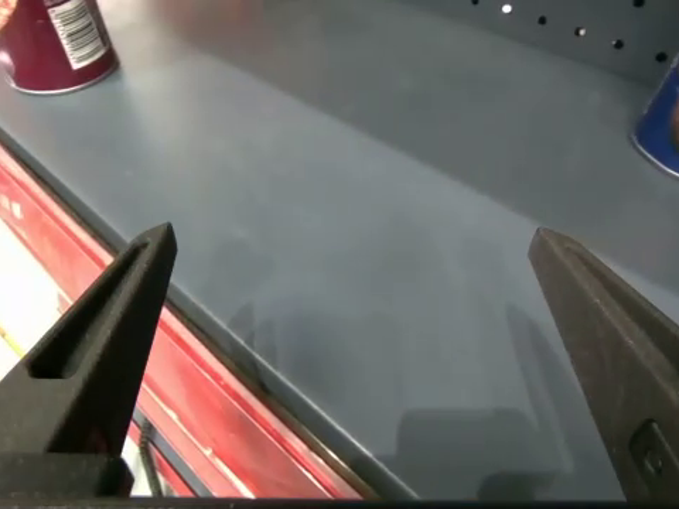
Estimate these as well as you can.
**Question:** Is the separation between pixel x=198, y=108 and the camera under 50 cm?
**Answer:** Yes

**Question:** Straight-line distance, pixel x=460, y=176 to pixel x=170, y=55? In cm, please. Just the number.
**Answer:** 24.2

**Question:** So how far away from us is pixel x=205, y=109 in this picture? In cm, please. Just the number.
**Answer:** 30.1

